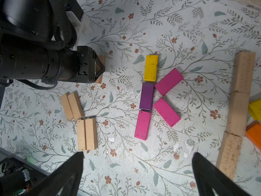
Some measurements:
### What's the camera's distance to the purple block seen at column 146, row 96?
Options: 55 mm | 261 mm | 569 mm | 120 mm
261 mm

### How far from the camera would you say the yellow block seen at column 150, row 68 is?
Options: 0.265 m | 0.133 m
0.265 m

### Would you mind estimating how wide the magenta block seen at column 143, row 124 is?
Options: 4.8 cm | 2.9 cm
2.9 cm

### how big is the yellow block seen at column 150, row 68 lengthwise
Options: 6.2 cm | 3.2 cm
6.2 cm

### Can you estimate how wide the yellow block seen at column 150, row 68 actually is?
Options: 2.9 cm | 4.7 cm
2.9 cm

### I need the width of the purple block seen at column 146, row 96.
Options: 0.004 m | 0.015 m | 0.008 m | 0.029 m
0.029 m

